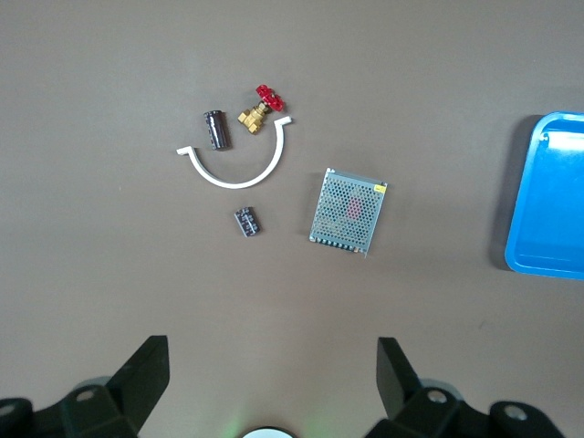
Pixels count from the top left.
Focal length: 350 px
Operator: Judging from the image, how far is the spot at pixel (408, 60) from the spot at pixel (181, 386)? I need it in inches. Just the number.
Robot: 28.9
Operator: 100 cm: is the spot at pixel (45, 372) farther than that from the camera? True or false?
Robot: false
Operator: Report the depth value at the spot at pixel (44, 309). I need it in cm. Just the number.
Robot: 68.9
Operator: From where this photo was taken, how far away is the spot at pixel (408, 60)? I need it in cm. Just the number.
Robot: 56.6
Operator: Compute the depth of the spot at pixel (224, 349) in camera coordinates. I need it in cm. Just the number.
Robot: 68.6
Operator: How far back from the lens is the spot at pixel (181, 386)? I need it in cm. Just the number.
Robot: 70.7
